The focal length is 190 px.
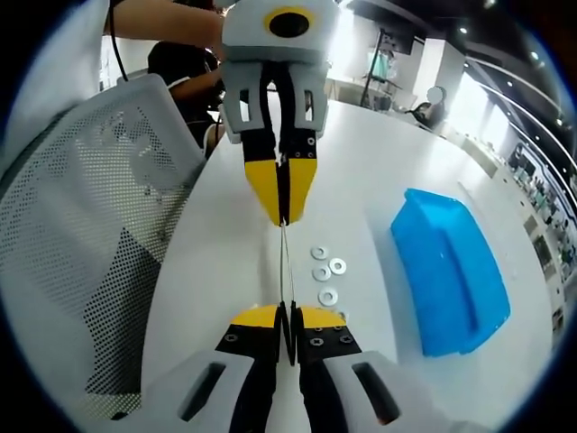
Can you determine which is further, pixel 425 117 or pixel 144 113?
pixel 425 117

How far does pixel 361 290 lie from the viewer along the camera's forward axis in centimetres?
14.8

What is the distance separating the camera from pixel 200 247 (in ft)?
0.513

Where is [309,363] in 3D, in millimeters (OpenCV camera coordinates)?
(8, 54, 57)

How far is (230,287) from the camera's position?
0.450 feet

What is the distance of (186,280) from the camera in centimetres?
13.4

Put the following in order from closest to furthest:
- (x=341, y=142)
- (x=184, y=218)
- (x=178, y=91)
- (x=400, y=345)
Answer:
(x=400, y=345), (x=184, y=218), (x=341, y=142), (x=178, y=91)

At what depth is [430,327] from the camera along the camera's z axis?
0.362ft

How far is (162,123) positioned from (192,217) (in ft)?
0.442

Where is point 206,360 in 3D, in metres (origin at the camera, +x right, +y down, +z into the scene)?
(-0.029, 0.048, 0.049)

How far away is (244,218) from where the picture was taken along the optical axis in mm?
184

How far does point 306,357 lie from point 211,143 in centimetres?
73.7

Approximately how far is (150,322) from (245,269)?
0.095 m

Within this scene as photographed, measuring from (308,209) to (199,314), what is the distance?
14.7 centimetres

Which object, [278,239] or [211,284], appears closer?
[211,284]

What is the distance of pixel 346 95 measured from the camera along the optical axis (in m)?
1.917

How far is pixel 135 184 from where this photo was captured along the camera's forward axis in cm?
15.9
